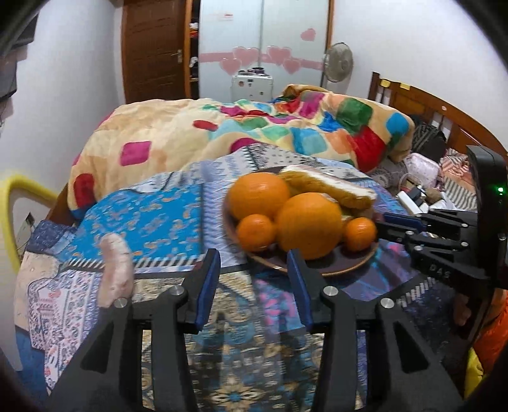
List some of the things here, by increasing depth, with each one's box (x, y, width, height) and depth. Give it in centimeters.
1. orange fruit: [276, 192, 66, 68]; 14.9 cm
2. orange fruit: [236, 214, 40, 38]; 16.4 cm
3. brown plate: [222, 166, 156, 110]; 17.5 cm
4. orange fruit: [227, 172, 63, 48]; 18.4 cm
5. colorful patchwork blanket: [68, 85, 346, 134]; 46.5 cm
6. white appliance: [231, 68, 42, 34]; 144.7 cm

